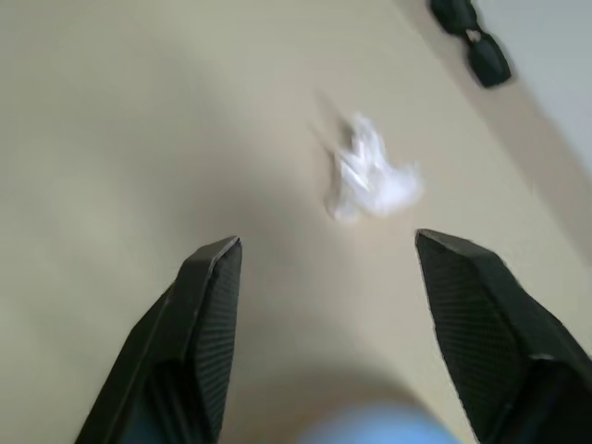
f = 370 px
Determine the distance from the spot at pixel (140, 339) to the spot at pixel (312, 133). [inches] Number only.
7.4
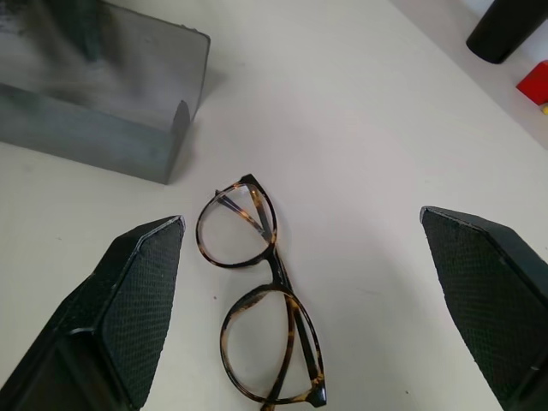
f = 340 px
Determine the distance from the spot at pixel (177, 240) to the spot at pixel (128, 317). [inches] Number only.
1.3
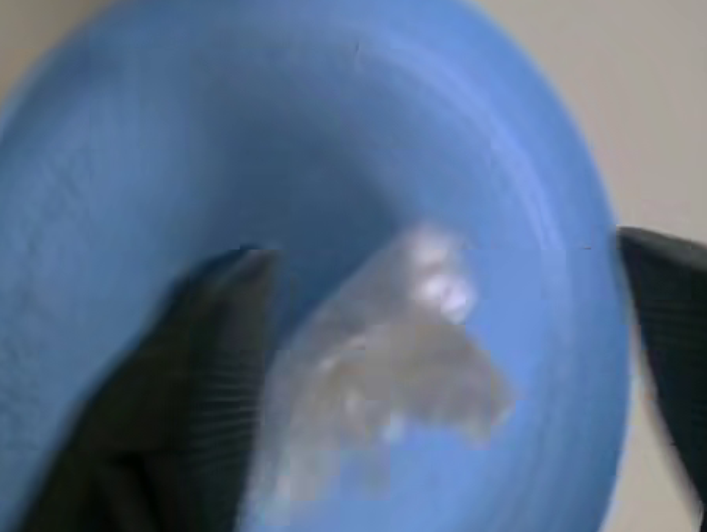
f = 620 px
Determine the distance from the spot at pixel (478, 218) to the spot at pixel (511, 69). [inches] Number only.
2.0
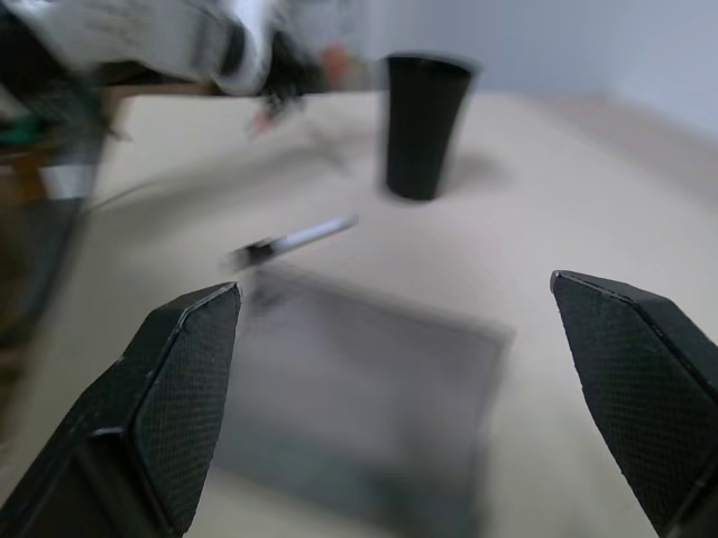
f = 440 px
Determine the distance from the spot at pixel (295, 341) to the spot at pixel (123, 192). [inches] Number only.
9.5
